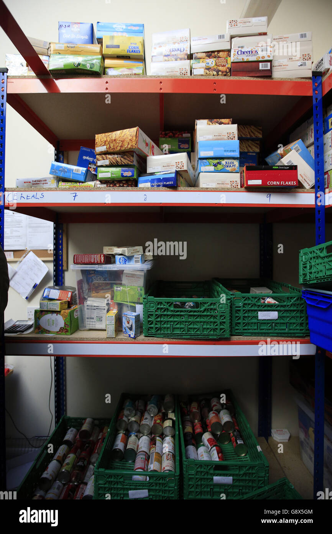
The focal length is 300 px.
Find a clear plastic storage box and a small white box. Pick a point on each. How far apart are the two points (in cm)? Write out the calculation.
Clear plastic storage box: pixel (110, 291), depth ≈ 150.4 cm
Small white box: pixel (172, 165), depth ≈ 138.2 cm
Difference across the image ≈ 66.8 cm
Depth difference = 150.4 - 138.2 = 12.2 cm
Straight-line distance = √(difference across the image² + depth difference²) = √(66.8² + 12.2²) = 67.9 cm
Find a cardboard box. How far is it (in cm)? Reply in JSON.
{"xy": [126, 142], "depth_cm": 135.8}
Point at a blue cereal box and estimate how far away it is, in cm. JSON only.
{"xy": [71, 172], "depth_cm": 142.7}
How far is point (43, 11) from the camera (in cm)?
186.9
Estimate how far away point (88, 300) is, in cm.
148.2
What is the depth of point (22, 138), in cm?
191.6
